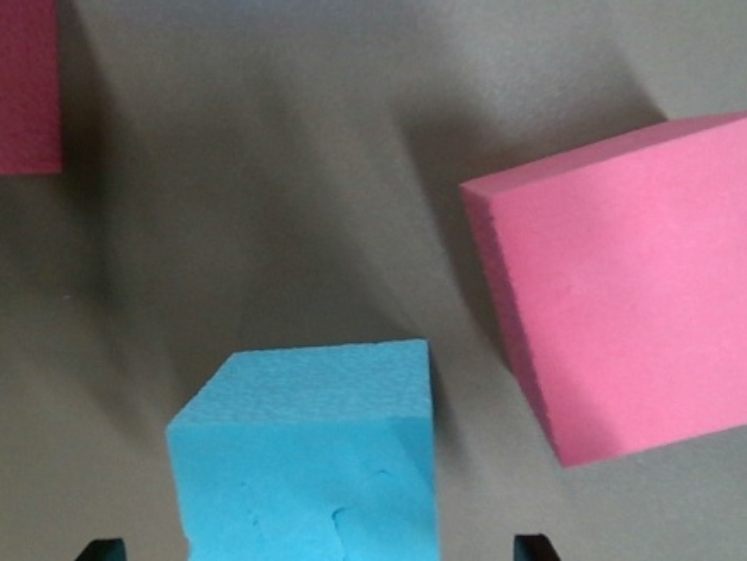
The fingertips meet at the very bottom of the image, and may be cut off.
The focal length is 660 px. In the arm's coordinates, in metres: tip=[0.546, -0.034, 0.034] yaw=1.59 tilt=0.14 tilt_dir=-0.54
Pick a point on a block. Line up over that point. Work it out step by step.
Block: pixel (313, 497)
Spot straight below the gripper: (322, 544)
Offset right in the picture: about 0.001 m
Offset up in the picture: about 0.024 m
Picture right, in the arm's axes = (cos(yaw), sin(yaw)) = (cos(1.59), sin(1.59)) = (-0.019, 1.000)
Picture up, in the arm's axes = (-sin(yaw), cos(yaw)) = (-1.000, -0.019)
Move = offset right * picture right + offset up * picture up = 0.001 * (-0.019, 1.000) + 0.024 * (-1.000, -0.019) = (-0.024, 0.001) m
New position = tip + move = (0.546, -0.034) + (-0.024, 0.001) = (0.522, -0.033) m
Distance to move = sqrt((-0.024)^2 + 0.001^2) = 0.024 m
Lined up before the move (within 0.02 m)? 0.024 >= 0.02, so no
